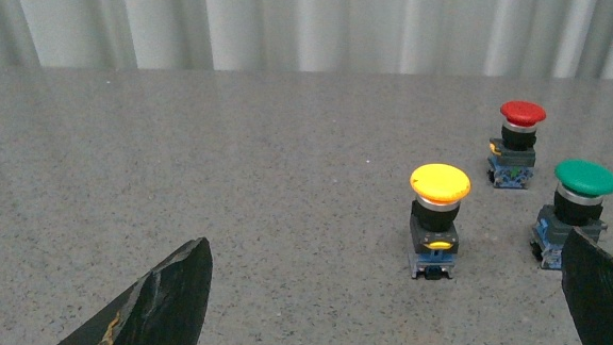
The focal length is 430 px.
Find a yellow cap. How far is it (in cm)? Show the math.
Position in the image: (441, 183)
Edge pixels: (411, 184), (469, 184)
Size in the image = 469 − 411 = 58 px
True size ≈ 3.7 cm
Depth = focal length × true size / size in the image = 430 × 3.7 / 58 = 27.4 cm
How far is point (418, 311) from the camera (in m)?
0.274
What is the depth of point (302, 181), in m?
0.409
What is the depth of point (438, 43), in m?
0.681
